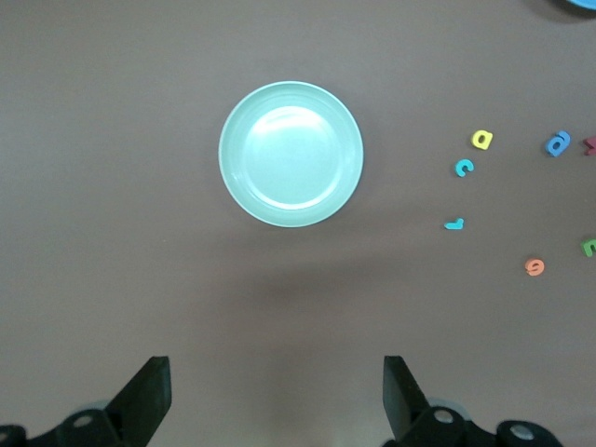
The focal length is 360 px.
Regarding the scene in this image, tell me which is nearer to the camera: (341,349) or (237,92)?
(237,92)

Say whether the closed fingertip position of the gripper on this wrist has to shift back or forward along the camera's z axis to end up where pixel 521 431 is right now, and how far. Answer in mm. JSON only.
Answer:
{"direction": "back", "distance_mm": 70}

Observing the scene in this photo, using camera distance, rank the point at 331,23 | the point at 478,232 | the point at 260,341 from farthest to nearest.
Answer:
the point at 260,341 → the point at 478,232 → the point at 331,23

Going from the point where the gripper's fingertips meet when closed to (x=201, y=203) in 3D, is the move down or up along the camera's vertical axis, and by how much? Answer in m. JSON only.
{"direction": "up", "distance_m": 0.098}

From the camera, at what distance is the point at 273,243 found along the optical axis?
1.793 ft

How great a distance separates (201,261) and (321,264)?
0.18m

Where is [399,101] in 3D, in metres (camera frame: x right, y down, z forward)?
(0.139, -0.177, 0.503)

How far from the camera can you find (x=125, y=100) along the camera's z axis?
502 millimetres

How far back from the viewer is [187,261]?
1.811 ft

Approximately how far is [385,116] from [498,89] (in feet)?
0.53

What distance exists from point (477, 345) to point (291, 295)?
0.32m

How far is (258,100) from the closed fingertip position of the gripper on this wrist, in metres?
0.40

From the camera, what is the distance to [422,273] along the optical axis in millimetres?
557

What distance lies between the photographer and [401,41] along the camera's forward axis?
19.17 inches

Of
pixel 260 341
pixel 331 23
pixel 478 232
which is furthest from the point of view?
pixel 260 341

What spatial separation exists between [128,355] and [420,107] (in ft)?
1.94

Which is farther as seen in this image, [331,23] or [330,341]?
[330,341]

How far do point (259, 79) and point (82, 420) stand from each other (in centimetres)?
47.2

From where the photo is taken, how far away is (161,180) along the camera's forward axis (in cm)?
52.6

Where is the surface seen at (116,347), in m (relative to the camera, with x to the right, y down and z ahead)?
(-0.299, 0.195, 0.582)

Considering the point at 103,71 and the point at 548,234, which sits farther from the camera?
the point at 548,234

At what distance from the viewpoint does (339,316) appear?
1.873ft

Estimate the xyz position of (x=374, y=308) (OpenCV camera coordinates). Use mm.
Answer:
(116, 128, 569)

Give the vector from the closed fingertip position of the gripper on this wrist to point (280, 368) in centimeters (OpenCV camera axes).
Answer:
(-2.3, 16.9, 42.6)

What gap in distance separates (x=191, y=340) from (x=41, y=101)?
0.41 metres

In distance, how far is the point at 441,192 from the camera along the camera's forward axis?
53.1 centimetres

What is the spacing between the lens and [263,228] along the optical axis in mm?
541
